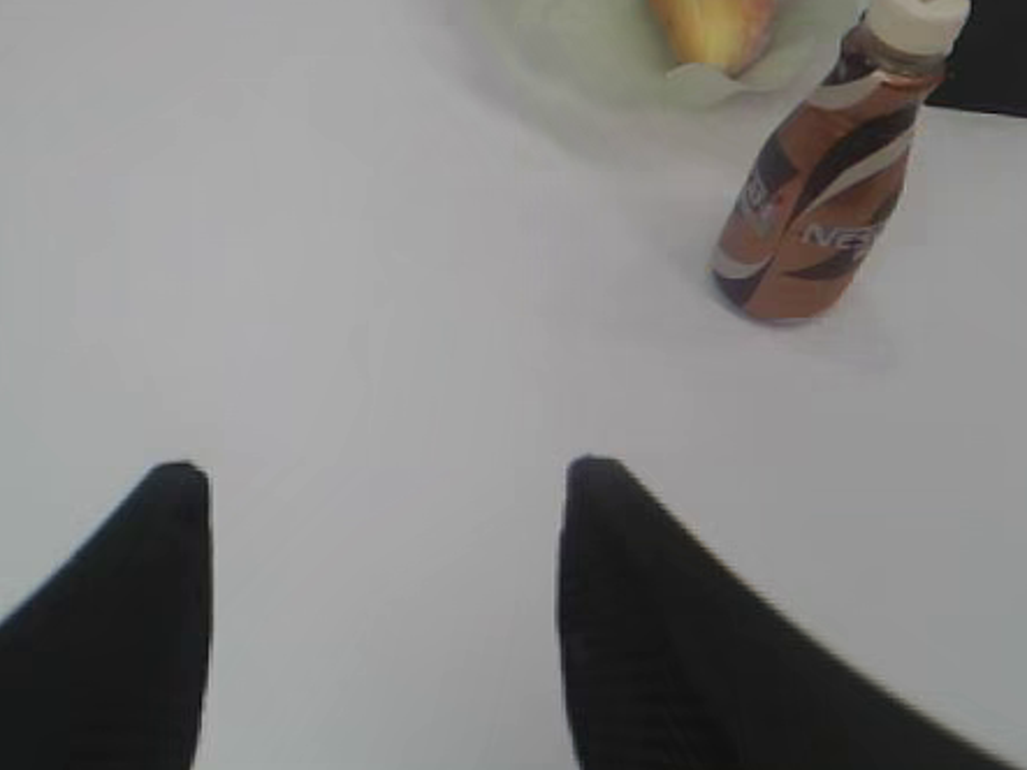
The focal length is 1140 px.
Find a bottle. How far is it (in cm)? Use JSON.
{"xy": [828, 151], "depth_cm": 44.4}
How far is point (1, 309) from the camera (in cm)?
48.2
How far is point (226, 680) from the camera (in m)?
0.388
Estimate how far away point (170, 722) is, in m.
0.100
